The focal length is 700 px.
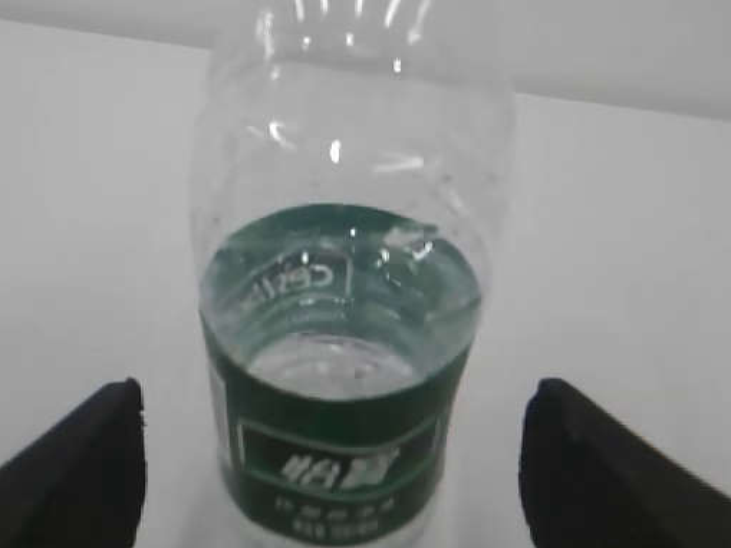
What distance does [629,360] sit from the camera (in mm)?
251

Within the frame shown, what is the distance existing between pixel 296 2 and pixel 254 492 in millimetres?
327

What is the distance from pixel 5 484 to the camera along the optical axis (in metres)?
0.084

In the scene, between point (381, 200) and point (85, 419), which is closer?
point (85, 419)

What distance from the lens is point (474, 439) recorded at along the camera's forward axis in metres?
0.219

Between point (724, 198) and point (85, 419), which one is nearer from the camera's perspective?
point (85, 419)

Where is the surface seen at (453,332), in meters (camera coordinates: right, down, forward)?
(0.029, 0.020, 0.239)

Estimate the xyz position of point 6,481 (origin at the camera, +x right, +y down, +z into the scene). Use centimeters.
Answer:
(-4.3, 2.5, 8.5)

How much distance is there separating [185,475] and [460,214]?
0.548 ft

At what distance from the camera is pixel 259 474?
146 millimetres

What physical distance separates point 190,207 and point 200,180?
21 mm

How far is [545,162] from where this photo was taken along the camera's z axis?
35.2cm

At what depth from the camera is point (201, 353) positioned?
23.4 centimetres

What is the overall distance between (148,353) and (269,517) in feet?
0.313

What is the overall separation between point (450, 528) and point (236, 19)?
0.331m

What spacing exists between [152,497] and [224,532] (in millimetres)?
23

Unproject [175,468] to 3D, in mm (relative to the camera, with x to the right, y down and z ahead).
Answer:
(-54, 55, 200)

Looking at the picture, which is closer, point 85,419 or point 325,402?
point 85,419

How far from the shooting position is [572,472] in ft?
0.327

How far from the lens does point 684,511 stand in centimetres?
8.0

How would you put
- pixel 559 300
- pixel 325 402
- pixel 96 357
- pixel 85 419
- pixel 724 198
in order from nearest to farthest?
pixel 85 419, pixel 325 402, pixel 96 357, pixel 559 300, pixel 724 198

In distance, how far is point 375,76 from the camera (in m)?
0.413

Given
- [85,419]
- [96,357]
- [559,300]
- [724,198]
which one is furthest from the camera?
[724,198]
